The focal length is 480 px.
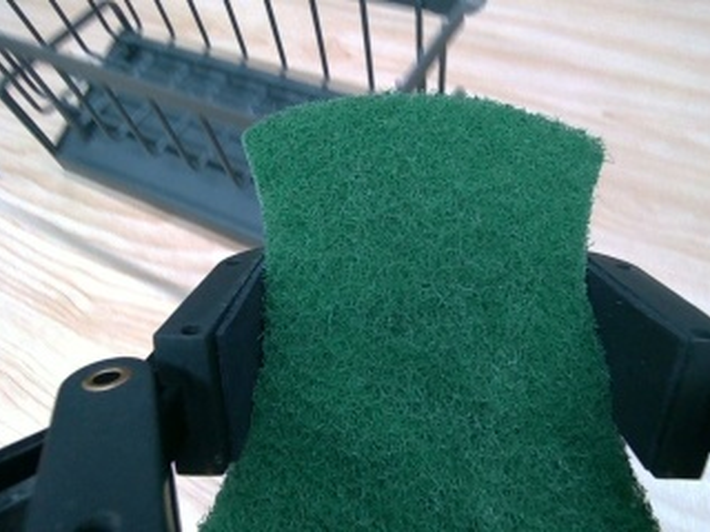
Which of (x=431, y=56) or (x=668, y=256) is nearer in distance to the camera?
(x=431, y=56)

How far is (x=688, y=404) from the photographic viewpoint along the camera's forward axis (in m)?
0.064

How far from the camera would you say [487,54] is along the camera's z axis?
0.323 m

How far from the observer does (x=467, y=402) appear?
7.4 centimetres

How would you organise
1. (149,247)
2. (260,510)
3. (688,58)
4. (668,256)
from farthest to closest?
1. (688,58)
2. (149,247)
3. (668,256)
4. (260,510)

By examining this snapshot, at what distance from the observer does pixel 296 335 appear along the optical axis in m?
0.081

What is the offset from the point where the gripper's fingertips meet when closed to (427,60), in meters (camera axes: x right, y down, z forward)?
(0.011, -0.082, 0.064)

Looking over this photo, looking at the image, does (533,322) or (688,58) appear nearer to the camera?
(533,322)

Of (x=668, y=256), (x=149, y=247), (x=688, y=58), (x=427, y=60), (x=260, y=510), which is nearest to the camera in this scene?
(x=260, y=510)

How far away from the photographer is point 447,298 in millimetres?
78

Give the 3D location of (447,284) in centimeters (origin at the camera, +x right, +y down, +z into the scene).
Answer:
(1.5, 0.3, 7.8)

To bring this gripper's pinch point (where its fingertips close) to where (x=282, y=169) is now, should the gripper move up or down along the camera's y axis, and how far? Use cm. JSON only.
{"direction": "up", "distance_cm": 2.4}

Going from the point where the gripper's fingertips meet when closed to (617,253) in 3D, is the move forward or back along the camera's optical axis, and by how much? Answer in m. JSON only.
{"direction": "forward", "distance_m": 0.122}

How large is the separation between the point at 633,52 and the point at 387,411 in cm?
33.7

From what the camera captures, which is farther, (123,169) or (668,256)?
(123,169)

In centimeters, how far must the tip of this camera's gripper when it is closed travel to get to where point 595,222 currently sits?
17.5

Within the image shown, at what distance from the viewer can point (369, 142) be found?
0.279 ft

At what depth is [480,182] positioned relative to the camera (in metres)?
0.082

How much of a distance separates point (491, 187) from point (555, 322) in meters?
0.025

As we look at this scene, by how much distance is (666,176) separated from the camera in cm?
25.4

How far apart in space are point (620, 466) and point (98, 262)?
27.2 centimetres

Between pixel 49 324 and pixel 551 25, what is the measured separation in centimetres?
36.5

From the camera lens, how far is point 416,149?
0.275ft

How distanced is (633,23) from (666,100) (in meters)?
0.079

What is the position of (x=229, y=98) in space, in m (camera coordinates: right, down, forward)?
(-0.072, -0.097, 0.282)

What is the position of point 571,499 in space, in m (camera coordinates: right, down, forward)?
(0.032, 0.035, 0.070)

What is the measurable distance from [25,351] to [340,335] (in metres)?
0.238
